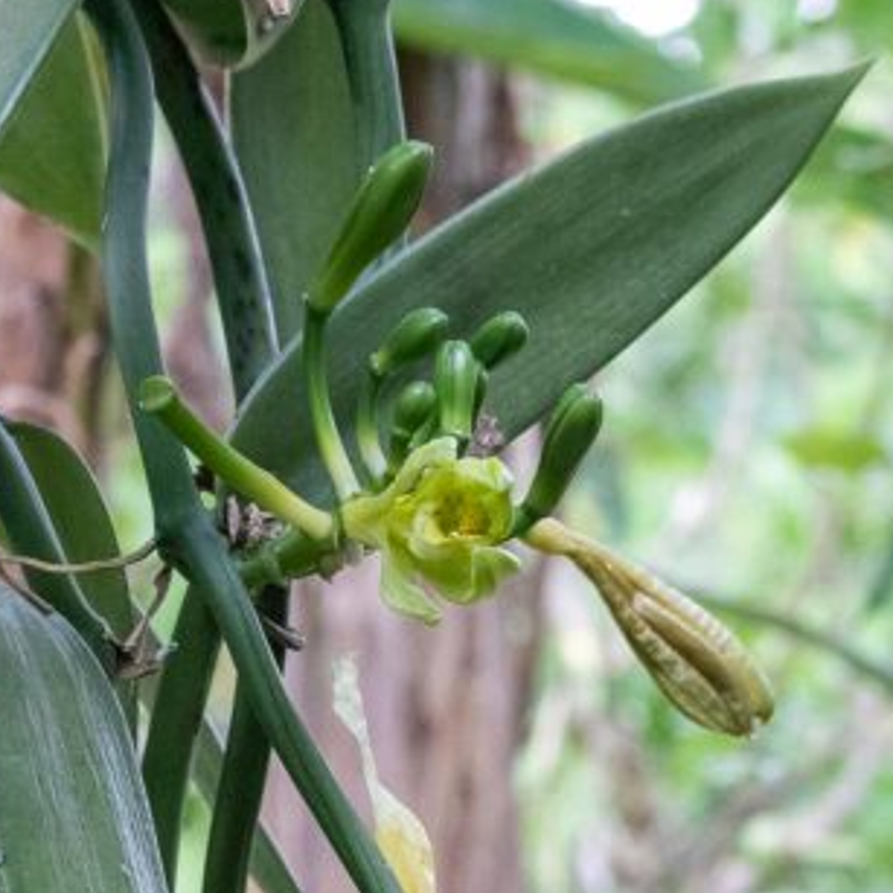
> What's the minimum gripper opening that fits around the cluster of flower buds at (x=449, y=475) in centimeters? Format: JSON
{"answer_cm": 6.6}
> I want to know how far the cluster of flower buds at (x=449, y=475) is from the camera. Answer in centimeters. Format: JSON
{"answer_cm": 69.0}
